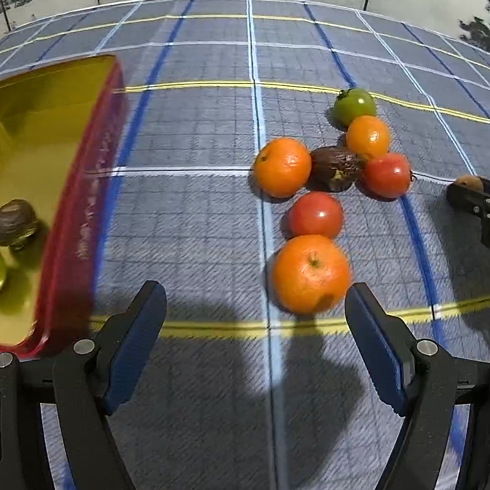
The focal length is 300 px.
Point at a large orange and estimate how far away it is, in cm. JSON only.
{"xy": [311, 273], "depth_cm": 13.7}
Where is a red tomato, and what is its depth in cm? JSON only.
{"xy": [314, 214], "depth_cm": 16.3}
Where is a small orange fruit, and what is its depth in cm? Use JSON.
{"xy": [368, 137], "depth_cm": 20.3}
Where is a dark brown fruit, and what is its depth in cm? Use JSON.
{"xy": [10, 222], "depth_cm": 14.1}
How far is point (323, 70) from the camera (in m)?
0.306
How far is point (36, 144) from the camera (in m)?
0.216
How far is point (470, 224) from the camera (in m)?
0.196
